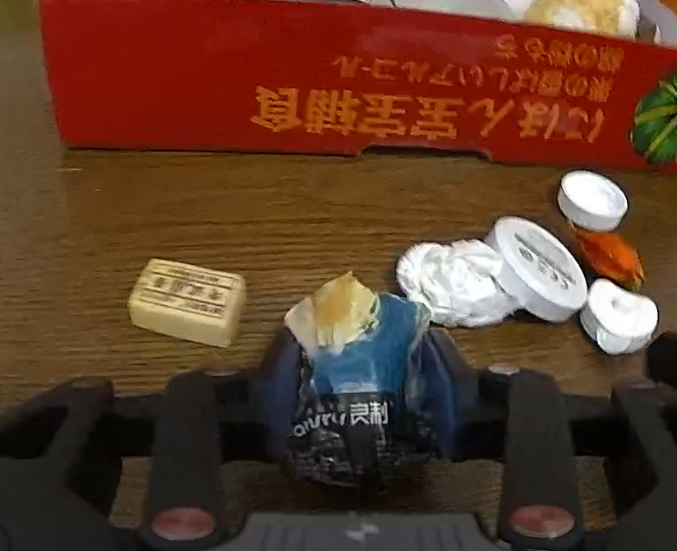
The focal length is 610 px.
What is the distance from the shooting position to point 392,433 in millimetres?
133

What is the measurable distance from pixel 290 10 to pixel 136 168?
0.092m

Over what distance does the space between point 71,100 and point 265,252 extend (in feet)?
0.345

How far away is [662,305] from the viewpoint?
0.215 metres

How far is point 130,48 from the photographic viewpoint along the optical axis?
214 mm

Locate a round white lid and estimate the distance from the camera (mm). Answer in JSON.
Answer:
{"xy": [537, 280], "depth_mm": 188}

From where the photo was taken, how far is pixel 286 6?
0.675 ft

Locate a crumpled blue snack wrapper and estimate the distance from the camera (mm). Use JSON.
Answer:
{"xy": [359, 383], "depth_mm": 135}

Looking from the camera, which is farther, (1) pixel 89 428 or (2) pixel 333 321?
(2) pixel 333 321

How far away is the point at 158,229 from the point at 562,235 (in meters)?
0.159

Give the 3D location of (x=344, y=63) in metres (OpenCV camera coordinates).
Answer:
(0.002, -0.081, 0.226)

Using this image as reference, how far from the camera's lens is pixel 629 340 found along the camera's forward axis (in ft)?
0.617

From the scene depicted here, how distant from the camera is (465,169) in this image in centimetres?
26.5

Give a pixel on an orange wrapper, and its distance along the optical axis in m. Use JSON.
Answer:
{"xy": [610, 249], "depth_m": 0.213}

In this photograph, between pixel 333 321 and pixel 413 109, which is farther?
pixel 413 109

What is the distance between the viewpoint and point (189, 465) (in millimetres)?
76

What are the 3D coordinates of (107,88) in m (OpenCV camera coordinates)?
(-0.094, -0.072, 0.226)

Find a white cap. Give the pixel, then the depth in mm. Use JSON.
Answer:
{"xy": [593, 200], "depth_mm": 242}

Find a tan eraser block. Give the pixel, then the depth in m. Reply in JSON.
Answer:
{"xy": [188, 313], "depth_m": 0.177}

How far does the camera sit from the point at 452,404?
0.350 ft

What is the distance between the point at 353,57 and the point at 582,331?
0.433ft

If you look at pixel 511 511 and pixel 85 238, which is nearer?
pixel 511 511

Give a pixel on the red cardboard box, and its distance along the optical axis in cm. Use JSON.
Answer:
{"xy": [371, 104], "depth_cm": 24.1}
